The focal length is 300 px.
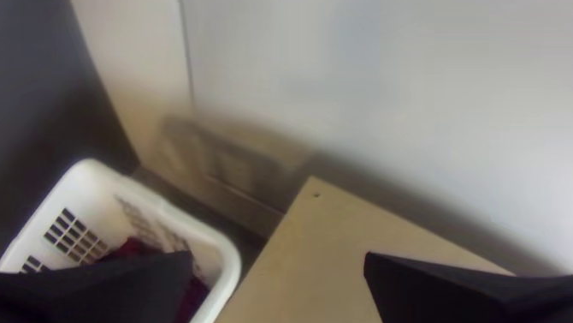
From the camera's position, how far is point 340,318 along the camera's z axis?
12.93 inches

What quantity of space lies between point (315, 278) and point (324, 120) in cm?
27.7

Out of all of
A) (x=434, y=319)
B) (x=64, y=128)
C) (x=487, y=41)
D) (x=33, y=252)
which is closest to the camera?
(x=434, y=319)

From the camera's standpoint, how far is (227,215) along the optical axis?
3.748 ft

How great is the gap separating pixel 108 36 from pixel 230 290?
32.24 inches

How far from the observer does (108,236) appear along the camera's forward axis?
565 mm

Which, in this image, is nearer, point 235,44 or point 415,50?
point 415,50

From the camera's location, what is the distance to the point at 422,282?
6.9 centimetres

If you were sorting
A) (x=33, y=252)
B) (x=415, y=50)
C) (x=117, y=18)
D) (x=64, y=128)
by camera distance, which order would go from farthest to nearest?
(x=64, y=128), (x=117, y=18), (x=33, y=252), (x=415, y=50)

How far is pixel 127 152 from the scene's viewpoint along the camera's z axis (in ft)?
4.146

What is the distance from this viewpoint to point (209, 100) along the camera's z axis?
672 millimetres

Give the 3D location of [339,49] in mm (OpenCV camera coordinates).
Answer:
(78, -166, 409)

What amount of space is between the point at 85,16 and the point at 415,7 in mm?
941

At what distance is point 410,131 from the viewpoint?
43.7 centimetres

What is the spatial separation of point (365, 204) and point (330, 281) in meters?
0.136

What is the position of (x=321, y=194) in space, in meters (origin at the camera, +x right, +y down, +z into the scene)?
(0.054, 0.049, 0.449)

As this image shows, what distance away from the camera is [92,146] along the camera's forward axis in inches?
42.08

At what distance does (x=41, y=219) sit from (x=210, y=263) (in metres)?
0.367

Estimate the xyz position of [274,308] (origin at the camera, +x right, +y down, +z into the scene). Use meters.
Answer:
(-0.014, 0.183, 0.336)

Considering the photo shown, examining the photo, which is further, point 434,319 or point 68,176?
point 68,176

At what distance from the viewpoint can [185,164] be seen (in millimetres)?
1031

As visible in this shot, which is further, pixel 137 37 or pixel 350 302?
pixel 137 37

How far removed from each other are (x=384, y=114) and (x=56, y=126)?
109.5 centimetres
